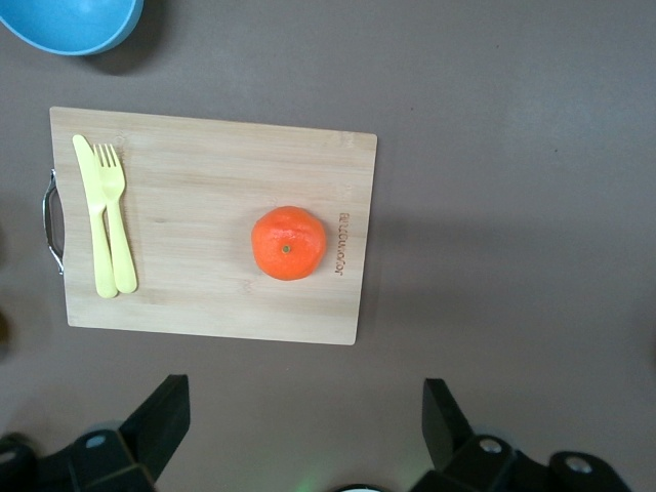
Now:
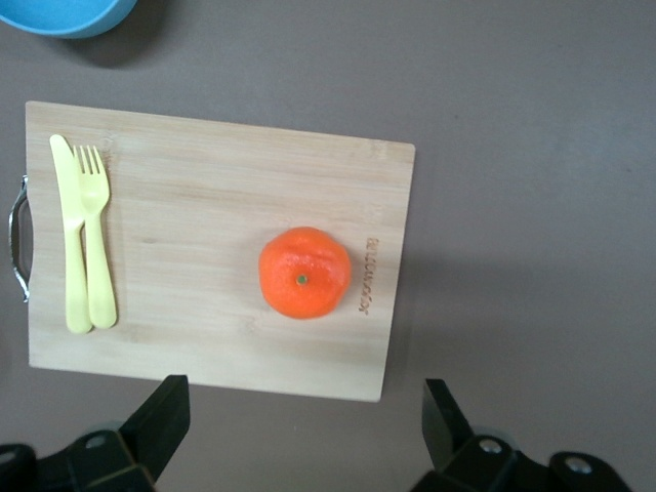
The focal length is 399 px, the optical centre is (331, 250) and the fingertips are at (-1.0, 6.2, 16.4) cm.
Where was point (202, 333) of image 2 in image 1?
[208, 295]
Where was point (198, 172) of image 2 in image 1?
[198, 163]
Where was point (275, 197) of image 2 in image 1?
[262, 181]
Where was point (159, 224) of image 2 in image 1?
[168, 207]
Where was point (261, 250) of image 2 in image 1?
[253, 226]
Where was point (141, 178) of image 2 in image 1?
[151, 169]
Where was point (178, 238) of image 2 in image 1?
[184, 217]
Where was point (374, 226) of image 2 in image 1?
[345, 202]
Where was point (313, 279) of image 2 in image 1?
[295, 248]
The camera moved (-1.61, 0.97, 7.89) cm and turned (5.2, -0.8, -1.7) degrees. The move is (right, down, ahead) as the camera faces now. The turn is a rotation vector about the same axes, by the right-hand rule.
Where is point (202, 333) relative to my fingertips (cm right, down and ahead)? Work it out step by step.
Same point in image 1: (208, 295)
Lens distortion: small
Corrected for the turn = (208, 295) rotated by (-5.2, 0.8, 1.7) degrees = (211, 328)
Shift in x = 211 - 202 = 9 px, too small to triangulate
Depth ≈ 36.6 cm
Right of the camera = (x - centre x) × depth / focal length = (202 - 331) × 36.6 / 399 = -11.8 cm
Down from the camera = (y - centre y) × depth / focal length = (333 - 250) × 36.6 / 399 = 7.6 cm
From the fingertips = (right, down, depth) - fingertips = (-11.8, 7.6, 36.6) - (-1.0, 6.2, 16.4) = (-10.8, 1.4, 20.2) cm
If I closed now, would that point be between the fingertips? no
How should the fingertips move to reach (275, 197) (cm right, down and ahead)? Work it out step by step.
Same point in image 1: (262, 181)
Lens distortion: small
Corrected for the turn = (262, 181) rotated by (-5.2, 0.8, 1.7) degrees = (270, 216)
Shift in y = 216 - 197 = 19 px
Pixels from centre = 216 - 250 = -34 px
Depth = (focal length × move down - pixels from centre × move ahead) / shift = (399 × 0.97 - (-34) × 7.89) / 19 = (387.03 - (-268.26)) / 19 = 655.29 / 19 = 34.5 cm
Right of the camera = (x - centre x) × depth / focal length = (275 - 331) × 34.5 / 399 = -4.8 cm
Down from the camera = (y - centre y) × depth / focal length = (197 - 250) × 34.5 / 399 = -4.6 cm
From the fingertips = (right, down, depth) - fingertips = (-4.8, -4.6, 34.5) - (-1.0, 6.2, 16.4) = (-3.8, -10.8, 18.1) cm
If I closed now, would that point be between the fingertips? no
